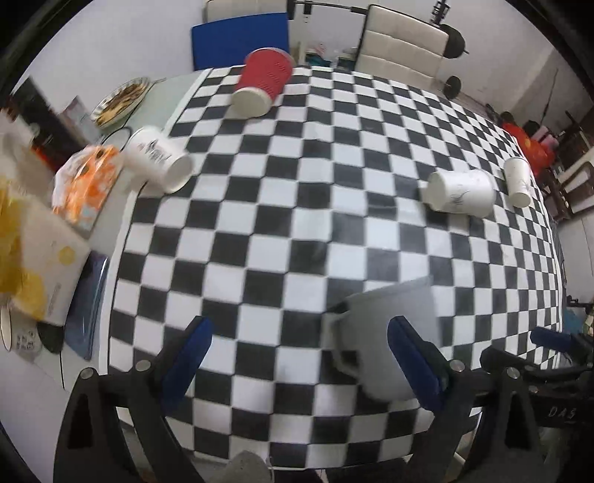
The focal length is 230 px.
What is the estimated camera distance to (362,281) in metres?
0.248

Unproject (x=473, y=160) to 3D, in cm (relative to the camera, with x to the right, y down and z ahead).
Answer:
(35.0, -18.2, 32.8)

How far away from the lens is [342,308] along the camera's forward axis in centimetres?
23.8

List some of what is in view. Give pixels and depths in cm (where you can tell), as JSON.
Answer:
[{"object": "dark drawing", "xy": [458, 199], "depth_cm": 23.8}, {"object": "black-and-white checkered desk", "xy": [297, 207], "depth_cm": 27.1}, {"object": "side handle", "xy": [336, 342], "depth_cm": 22.7}, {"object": "orange snack packet", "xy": [85, 181]}, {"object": "small white paper cup", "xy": [517, 180]}, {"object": "white printed paper cup", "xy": [159, 157], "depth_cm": 22.2}]

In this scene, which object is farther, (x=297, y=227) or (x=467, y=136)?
(x=467, y=136)

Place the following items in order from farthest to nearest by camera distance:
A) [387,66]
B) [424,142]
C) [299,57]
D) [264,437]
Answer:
[299,57] → [387,66] → [424,142] → [264,437]

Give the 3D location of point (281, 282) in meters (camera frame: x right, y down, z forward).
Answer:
(-0.018, 0.033, 0.243)

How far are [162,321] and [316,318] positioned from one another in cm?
17.6

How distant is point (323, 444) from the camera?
189mm

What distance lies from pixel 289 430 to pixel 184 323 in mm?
167

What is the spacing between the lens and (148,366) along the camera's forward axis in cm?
6.9

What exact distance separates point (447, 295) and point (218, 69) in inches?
24.24

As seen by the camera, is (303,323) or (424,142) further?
(424,142)

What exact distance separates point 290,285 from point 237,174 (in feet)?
0.524

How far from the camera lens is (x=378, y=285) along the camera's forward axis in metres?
0.248

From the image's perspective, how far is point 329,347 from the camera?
0.225 m

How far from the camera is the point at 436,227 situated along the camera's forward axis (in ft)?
0.902

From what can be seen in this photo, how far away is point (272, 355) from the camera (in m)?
0.220
